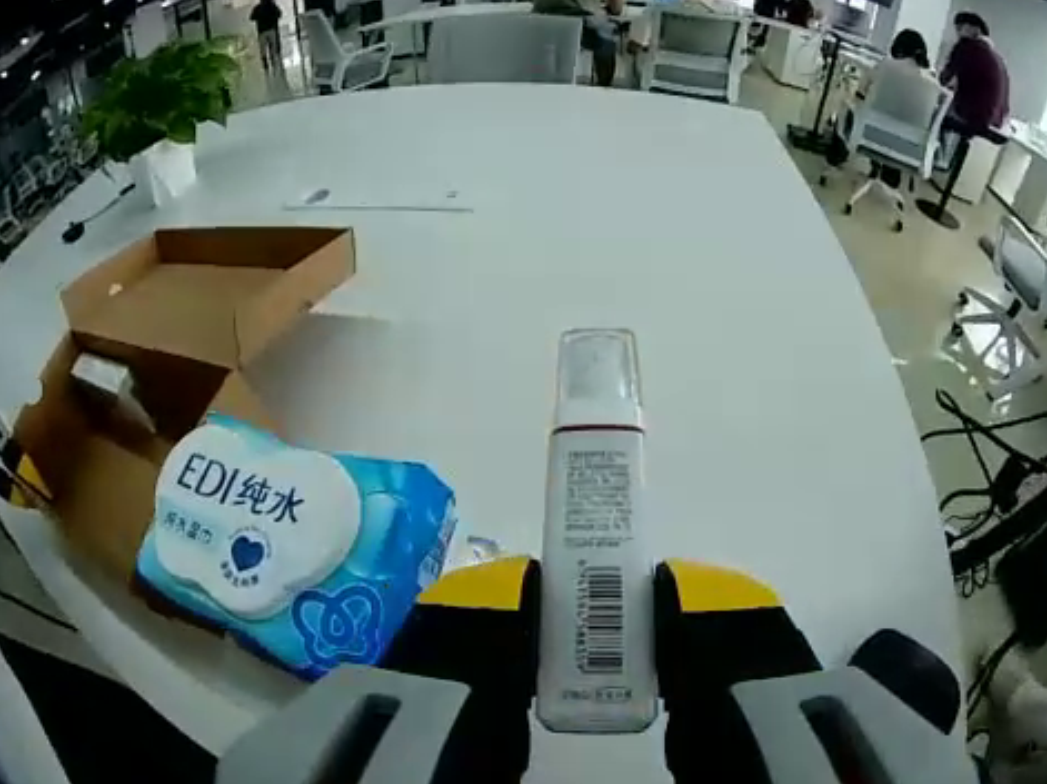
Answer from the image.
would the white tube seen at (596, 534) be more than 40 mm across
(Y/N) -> N.
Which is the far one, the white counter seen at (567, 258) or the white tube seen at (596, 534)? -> white counter
